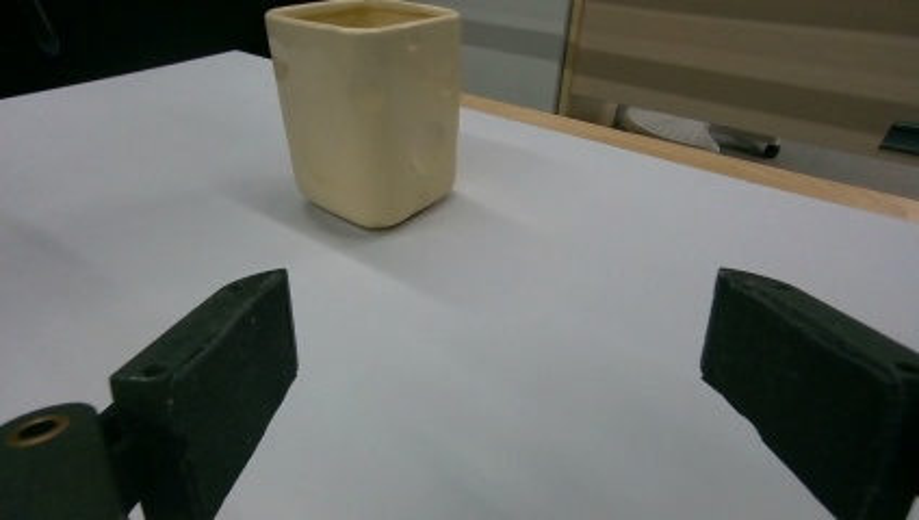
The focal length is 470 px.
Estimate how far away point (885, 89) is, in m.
1.03
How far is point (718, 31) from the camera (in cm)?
115.7
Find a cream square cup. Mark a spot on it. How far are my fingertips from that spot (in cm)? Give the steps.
Where the fingertips would meet: pixel (495, 286), depth ≈ 11.2 cm
Cream square cup: pixel (365, 53), depth ≈ 21.0 cm
Forward = object depth - fingertip depth = 21.0 - 11.2 = 9.8 cm
Right of the fingertips ≈ -5.1 cm
Down from the fingertips ≈ -9.9 cm
Total distance = sqrt(forward^2 + right^2 + down^2) = sqrt(9.8^2 + (-5.1)^2 + (-9.9)^2) = 14.8 cm
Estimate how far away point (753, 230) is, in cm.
28.6
